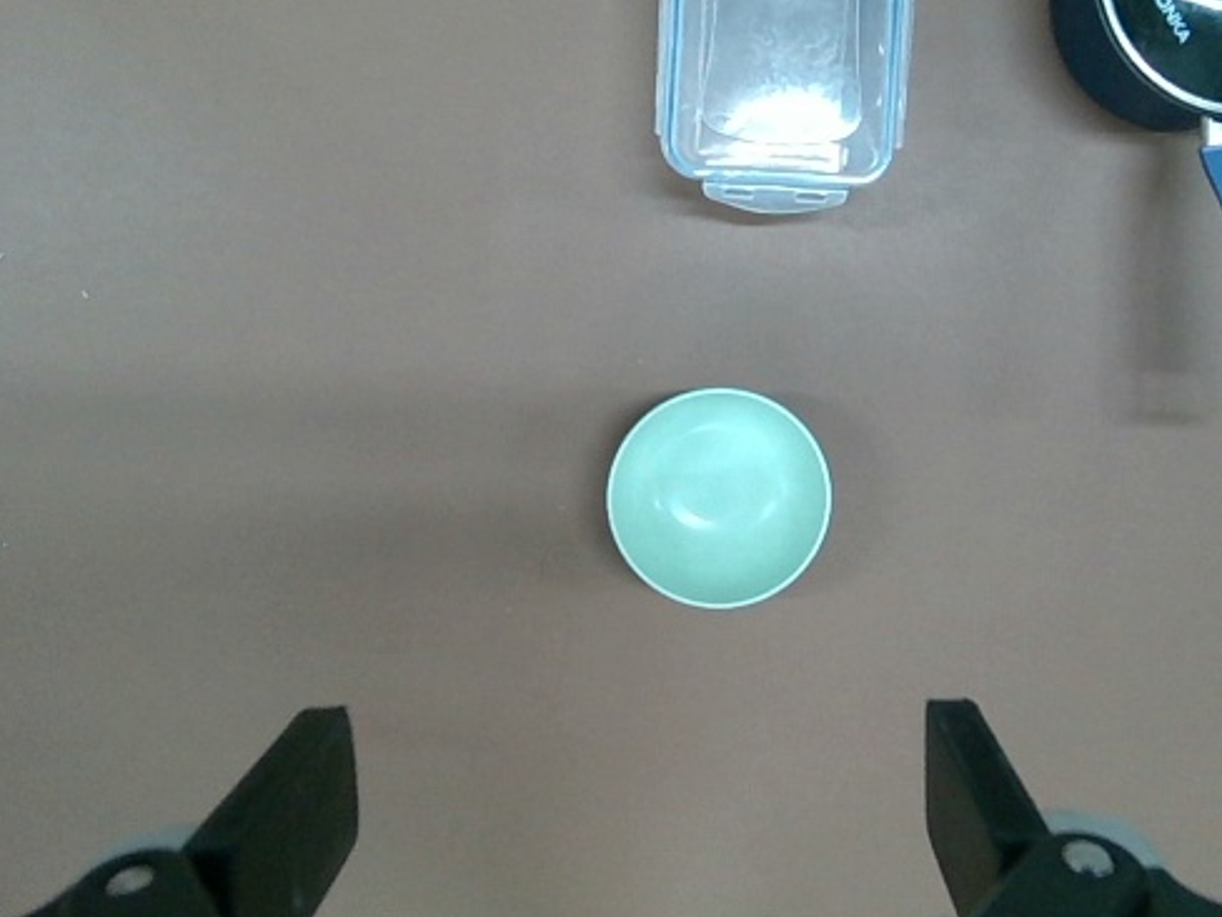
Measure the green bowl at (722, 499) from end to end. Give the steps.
Real size ~ 14.1 cm
Edge pixels: (607, 498), (832, 498)
Size in the image = 832 - 607 = 225 px
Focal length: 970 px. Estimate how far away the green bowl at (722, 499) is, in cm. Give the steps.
Depth = focal length * real size / size in the image = 970 * 14.1 / 225 = 60.8 cm
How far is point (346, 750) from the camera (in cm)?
14.9
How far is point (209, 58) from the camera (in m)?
0.605
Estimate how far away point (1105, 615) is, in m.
0.644
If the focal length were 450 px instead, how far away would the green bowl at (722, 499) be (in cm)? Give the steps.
Depth = focal length * real size / size in the image = 450 * 14.1 / 225 = 28.2 cm
